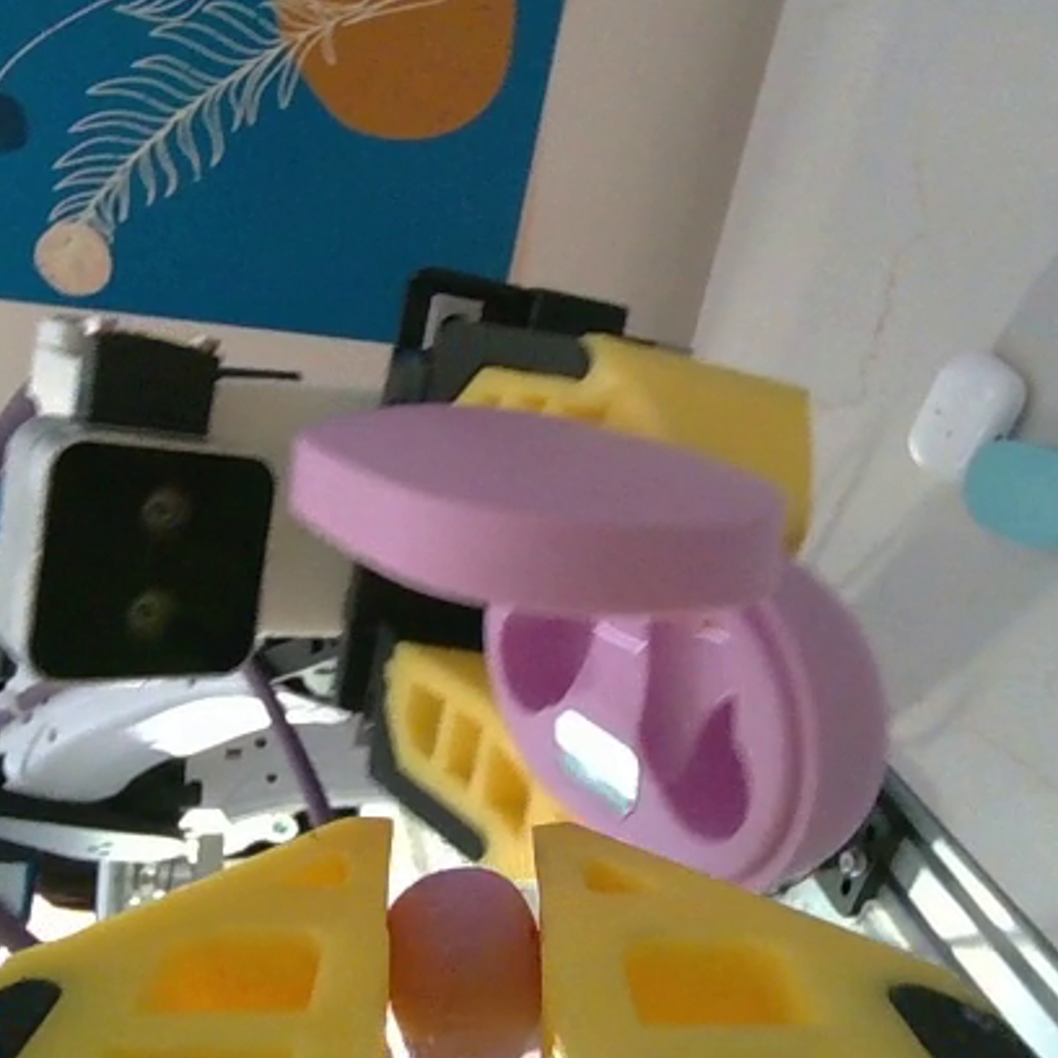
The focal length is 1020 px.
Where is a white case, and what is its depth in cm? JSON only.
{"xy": [965, 411], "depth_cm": 45.2}
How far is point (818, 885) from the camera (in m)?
0.543
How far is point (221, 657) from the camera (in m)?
0.178
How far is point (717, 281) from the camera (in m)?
0.712
